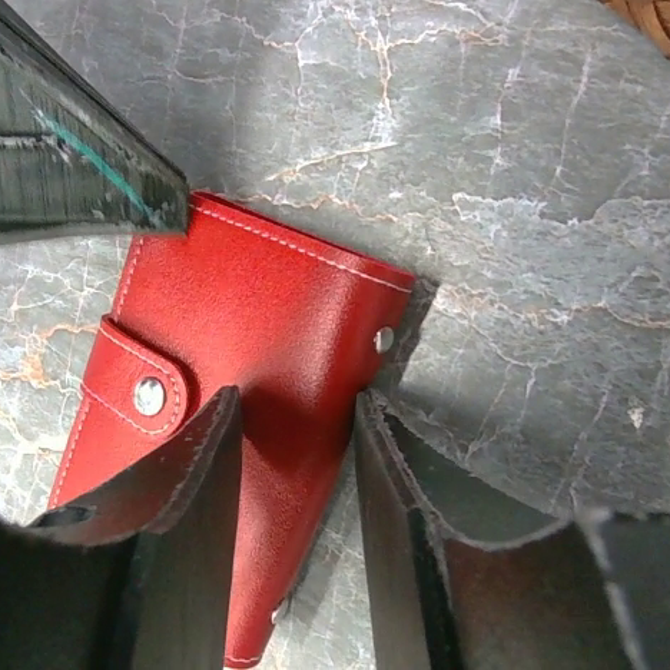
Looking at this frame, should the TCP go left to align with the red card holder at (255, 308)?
yes
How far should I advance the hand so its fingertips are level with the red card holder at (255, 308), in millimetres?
Looking down the gripper's axis, the fingertips are behind the red card holder at (255, 308) by 16mm.
